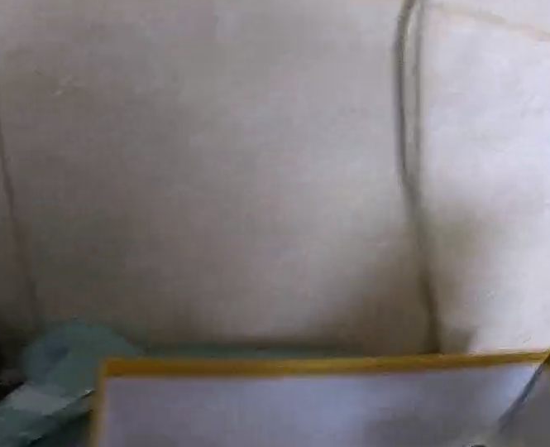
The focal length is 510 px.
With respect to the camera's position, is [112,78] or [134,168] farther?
[134,168]

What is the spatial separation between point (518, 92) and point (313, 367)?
227 millimetres

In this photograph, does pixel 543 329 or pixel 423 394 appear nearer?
pixel 423 394

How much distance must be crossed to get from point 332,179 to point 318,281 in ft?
0.285

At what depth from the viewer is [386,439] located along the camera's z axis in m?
0.358

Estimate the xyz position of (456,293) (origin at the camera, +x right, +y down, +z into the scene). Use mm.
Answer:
(152, 55, 404)

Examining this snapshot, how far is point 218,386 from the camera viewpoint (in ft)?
0.989

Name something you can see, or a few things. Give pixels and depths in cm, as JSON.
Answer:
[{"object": "wall tiles", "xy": [187, 133], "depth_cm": 31.0}]

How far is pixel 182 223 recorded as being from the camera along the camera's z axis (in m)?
0.346

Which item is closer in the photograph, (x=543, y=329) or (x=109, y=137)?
(x=109, y=137)

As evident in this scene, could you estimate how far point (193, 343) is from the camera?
40.9 cm

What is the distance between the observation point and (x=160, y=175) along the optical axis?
0.324 metres

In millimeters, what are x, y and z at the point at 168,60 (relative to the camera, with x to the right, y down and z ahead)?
(-61, -97, 282)

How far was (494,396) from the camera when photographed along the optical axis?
346 mm

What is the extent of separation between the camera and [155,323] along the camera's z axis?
1.293ft

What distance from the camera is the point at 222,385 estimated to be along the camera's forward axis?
0.301m

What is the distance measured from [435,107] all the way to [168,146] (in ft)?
0.560

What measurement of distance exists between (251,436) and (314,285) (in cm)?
12.4
